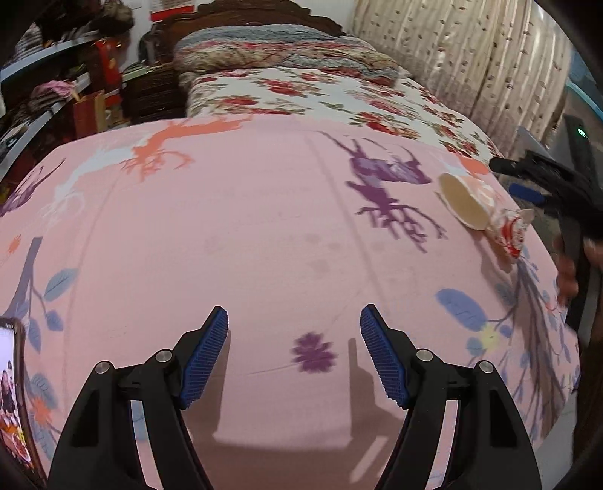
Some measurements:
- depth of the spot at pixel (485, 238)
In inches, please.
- about 9.4 inches
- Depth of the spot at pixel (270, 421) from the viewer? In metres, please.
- about 0.104 metres
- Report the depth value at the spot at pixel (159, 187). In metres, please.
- about 0.197 metres
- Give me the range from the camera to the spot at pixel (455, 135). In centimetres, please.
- about 73.7 centimetres
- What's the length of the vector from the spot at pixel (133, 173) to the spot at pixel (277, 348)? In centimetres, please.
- about 24.1 centimetres
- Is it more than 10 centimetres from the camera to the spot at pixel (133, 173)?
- yes
